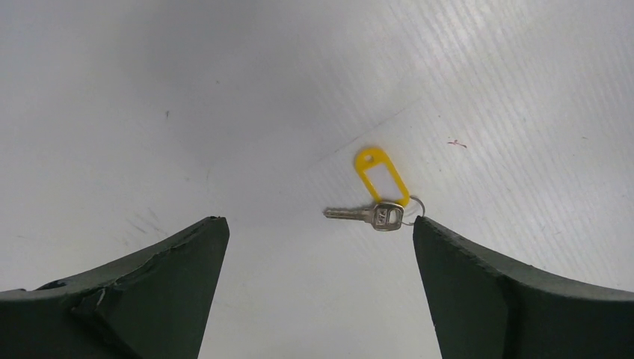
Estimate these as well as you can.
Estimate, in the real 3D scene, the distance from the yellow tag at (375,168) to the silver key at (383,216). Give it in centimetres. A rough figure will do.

Best guess: 4 cm.

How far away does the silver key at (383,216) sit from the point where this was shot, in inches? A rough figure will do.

Estimated at 9 in.

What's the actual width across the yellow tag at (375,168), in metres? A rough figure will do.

It measures about 0.02 m.

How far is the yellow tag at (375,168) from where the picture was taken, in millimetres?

That's 208 mm.

